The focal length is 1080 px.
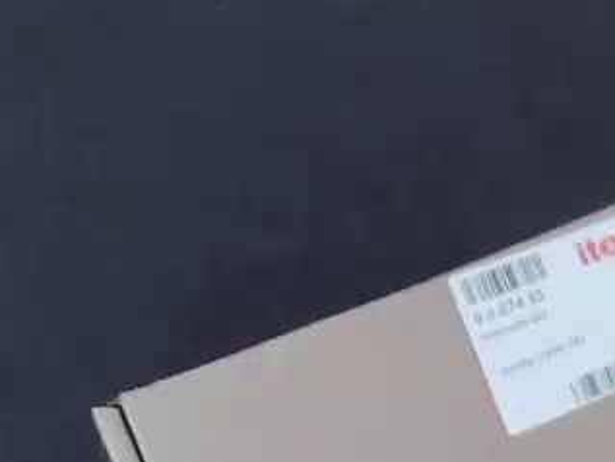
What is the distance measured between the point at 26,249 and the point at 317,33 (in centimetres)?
13.5

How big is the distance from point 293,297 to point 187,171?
0.192 ft

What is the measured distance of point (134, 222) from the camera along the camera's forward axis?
368mm

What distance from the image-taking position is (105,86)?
38.2 centimetres

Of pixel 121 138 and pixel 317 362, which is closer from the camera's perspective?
pixel 317 362

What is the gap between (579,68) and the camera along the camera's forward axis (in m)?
0.414

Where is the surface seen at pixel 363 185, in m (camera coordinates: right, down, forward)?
(0.020, -0.016, 0.385)

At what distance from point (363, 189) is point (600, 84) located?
0.111 metres

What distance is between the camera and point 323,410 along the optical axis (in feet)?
0.876

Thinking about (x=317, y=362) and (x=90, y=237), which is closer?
(x=317, y=362)

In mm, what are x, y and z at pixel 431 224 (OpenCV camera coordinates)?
(45, -2, 384)

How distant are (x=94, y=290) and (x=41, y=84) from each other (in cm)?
8.0

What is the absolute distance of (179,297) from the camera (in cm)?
36.3

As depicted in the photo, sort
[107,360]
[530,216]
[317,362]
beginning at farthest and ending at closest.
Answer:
[530,216], [107,360], [317,362]

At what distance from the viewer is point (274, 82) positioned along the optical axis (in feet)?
1.286

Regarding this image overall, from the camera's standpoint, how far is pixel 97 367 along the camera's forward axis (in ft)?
1.152

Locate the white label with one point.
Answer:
(569, 319)

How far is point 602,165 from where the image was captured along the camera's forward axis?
402 mm
